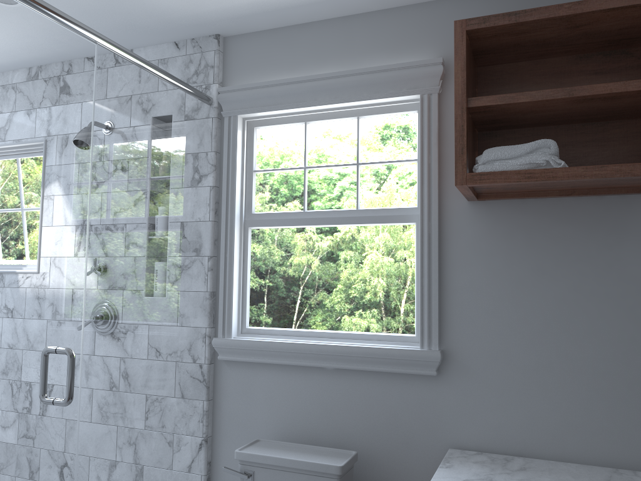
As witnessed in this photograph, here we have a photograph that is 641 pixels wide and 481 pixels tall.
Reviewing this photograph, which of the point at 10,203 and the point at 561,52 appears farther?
the point at 10,203

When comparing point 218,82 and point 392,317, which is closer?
point 218,82

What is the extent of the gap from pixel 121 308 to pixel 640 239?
4050 millimetres

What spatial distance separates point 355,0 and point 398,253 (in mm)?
12618

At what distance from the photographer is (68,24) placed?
181 centimetres

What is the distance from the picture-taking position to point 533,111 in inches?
74.4

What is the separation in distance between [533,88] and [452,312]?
90 cm

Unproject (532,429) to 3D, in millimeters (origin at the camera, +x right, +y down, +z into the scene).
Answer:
(771, 689, 2019)

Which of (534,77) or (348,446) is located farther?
(348,446)

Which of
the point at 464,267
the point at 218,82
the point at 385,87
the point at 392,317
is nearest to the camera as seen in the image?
the point at 464,267

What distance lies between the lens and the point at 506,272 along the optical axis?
6.87ft

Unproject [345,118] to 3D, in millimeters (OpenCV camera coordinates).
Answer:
(112, -543, 2461)

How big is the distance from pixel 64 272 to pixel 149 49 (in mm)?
2690

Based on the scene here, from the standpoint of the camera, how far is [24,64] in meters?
5.60

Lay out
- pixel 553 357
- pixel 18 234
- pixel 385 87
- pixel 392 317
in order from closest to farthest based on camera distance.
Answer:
pixel 553 357
pixel 385 87
pixel 18 234
pixel 392 317

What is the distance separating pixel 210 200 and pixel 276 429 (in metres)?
1.06

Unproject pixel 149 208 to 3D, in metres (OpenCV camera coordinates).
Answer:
(-1.68, -0.32, 5.47)

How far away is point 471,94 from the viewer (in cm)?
199

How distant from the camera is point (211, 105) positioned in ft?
8.53

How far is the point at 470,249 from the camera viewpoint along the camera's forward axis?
215 centimetres

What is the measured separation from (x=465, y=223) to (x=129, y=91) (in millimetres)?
4846

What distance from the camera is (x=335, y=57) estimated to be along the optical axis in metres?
2.43

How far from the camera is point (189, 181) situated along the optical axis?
5908 millimetres
